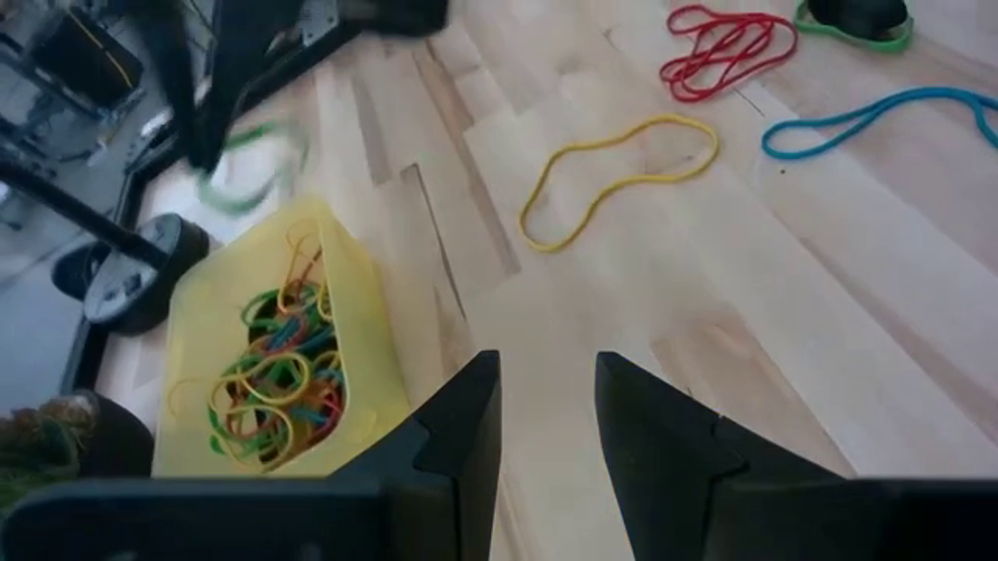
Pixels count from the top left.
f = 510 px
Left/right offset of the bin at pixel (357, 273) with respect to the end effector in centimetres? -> Left by 10.6 centimetres
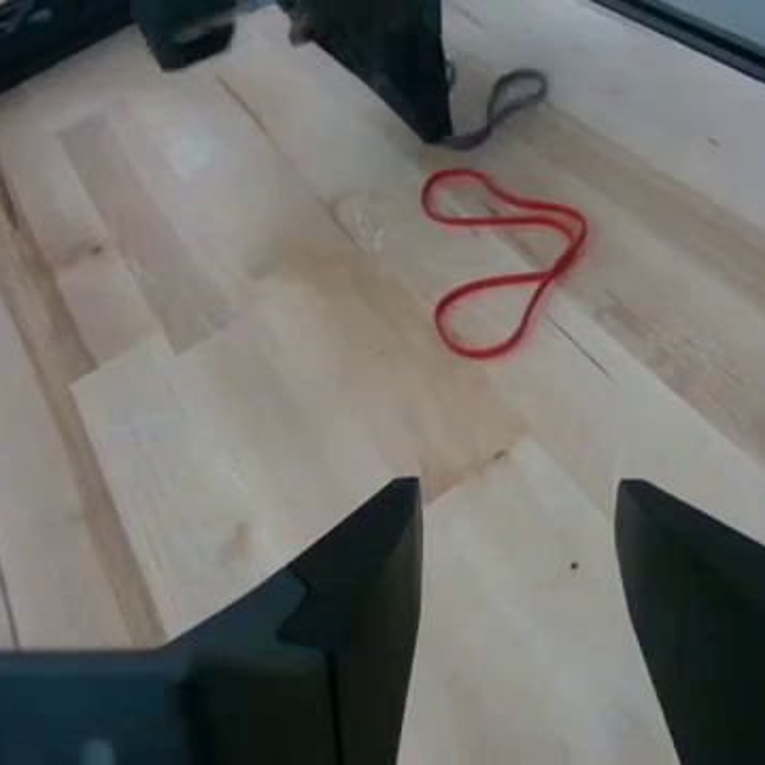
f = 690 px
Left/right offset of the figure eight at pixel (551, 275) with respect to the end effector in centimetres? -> Right by 2.5 centimetres
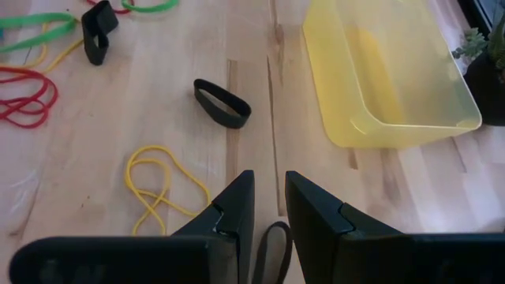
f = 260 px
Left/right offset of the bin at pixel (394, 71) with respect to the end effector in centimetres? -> Right by 16.0 centimetres
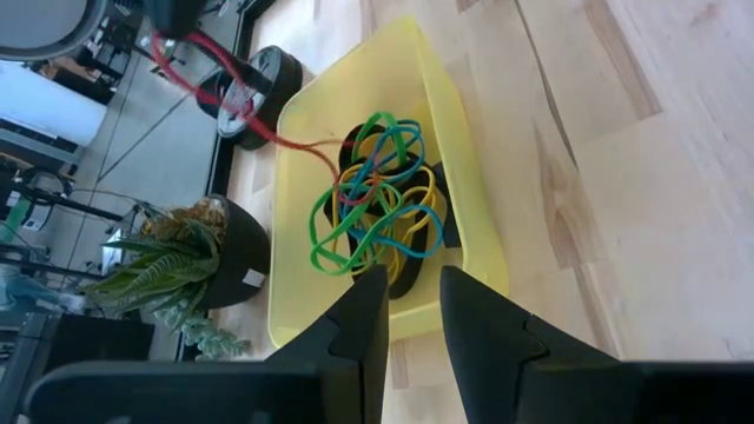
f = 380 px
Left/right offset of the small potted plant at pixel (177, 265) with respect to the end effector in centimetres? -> Left by 15.5 centimetres
